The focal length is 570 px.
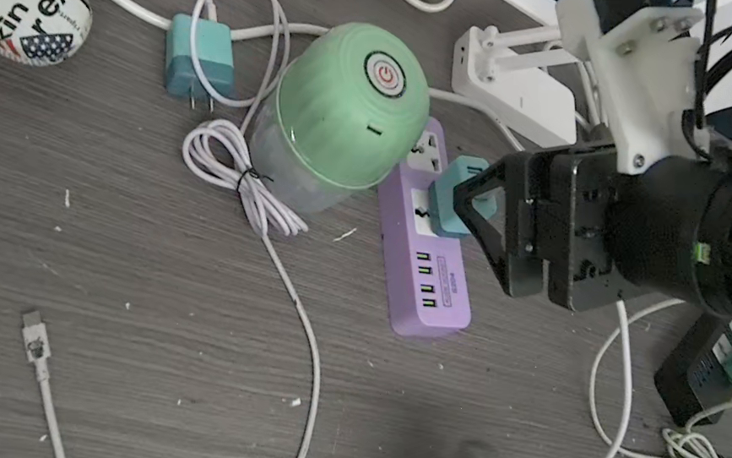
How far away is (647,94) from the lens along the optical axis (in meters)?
0.272

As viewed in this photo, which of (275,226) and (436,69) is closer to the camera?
(275,226)

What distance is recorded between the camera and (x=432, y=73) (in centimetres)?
52.6

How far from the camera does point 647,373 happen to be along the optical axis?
0.552 metres

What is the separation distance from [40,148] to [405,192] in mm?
242

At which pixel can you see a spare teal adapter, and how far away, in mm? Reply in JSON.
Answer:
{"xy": [209, 57], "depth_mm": 362}

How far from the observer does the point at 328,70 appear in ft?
1.016

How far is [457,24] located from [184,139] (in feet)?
1.106

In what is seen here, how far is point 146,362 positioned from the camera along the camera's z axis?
30.6cm

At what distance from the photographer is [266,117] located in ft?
1.141

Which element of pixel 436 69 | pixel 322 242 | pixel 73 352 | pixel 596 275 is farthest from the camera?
pixel 436 69

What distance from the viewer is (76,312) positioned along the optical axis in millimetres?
294

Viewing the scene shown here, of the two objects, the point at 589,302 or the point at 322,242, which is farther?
the point at 322,242

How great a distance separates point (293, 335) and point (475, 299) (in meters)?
0.167

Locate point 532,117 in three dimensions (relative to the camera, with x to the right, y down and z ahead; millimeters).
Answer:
(155, -100, 552)

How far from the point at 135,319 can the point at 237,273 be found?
0.228ft

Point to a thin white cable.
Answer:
(34, 339)

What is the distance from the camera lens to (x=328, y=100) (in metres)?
0.310

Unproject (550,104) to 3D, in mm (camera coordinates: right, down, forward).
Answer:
(179, -117, 576)
